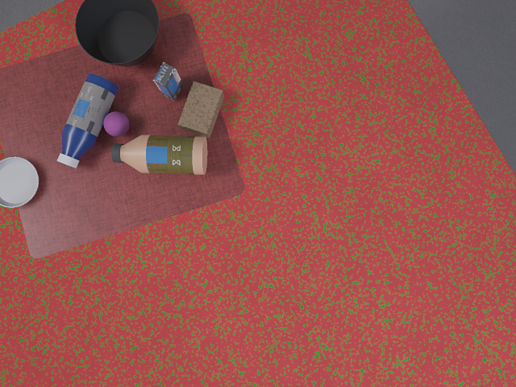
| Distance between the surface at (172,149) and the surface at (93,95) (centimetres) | 16 |
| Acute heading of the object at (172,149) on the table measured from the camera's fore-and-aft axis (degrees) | 84 |
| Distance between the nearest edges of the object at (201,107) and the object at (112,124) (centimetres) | 8 |
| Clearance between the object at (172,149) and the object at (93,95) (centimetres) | 4 |
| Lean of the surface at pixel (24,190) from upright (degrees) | 90 |
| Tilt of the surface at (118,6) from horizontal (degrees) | 70 |
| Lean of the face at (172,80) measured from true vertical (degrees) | 1 |
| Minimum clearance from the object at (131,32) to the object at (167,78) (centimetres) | 4 |
